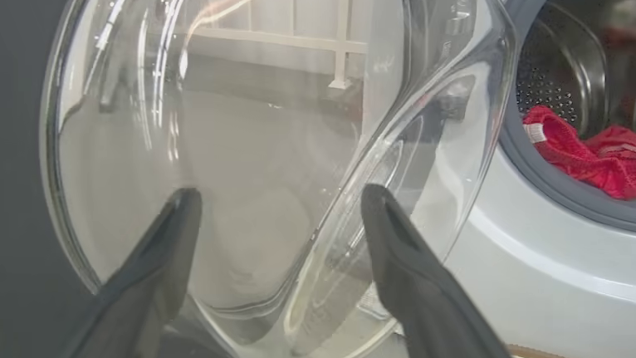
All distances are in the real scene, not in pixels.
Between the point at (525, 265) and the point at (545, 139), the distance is 15.1 cm.
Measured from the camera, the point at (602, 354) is 51.9 cm away.
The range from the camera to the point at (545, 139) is 49.9 cm.
